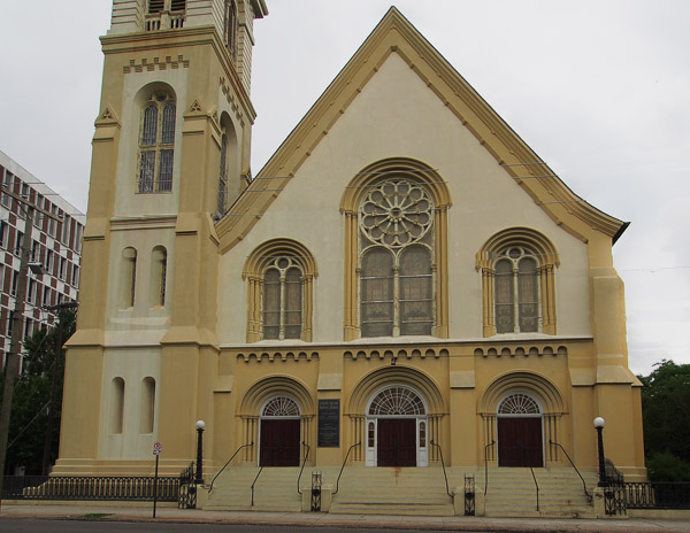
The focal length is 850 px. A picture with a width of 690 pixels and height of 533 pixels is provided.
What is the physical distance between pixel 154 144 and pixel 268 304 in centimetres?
794

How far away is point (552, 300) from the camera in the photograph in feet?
98.0

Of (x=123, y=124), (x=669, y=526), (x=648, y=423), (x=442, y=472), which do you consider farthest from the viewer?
(x=648, y=423)

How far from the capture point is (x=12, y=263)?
218ft

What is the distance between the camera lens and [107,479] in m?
28.5

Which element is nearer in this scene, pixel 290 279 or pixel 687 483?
pixel 687 483

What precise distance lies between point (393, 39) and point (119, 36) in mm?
11080

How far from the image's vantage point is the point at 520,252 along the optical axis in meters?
30.9

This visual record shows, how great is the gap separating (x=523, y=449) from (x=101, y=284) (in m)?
16.5

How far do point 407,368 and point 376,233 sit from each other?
5343 millimetres

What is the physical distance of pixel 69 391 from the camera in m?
30.5

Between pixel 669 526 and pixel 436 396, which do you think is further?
pixel 436 396

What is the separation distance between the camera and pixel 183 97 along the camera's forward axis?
3338cm

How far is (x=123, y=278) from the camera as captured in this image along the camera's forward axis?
105 feet

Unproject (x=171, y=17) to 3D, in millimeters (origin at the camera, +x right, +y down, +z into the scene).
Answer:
(-7120, -10242, 34812)

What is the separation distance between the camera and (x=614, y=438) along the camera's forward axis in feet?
91.1

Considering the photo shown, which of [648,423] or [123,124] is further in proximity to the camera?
[648,423]

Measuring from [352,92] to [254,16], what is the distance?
41.7ft

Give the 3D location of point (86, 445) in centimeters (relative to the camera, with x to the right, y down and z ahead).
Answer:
(-911, 631, 2988)

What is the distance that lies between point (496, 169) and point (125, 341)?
49.4ft

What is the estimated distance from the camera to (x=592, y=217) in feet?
99.0

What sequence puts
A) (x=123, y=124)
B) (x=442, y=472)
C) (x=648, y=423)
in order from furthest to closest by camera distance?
(x=648, y=423) > (x=123, y=124) > (x=442, y=472)

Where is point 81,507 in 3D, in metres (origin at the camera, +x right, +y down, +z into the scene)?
(-8.47, 7.74, 27.17)
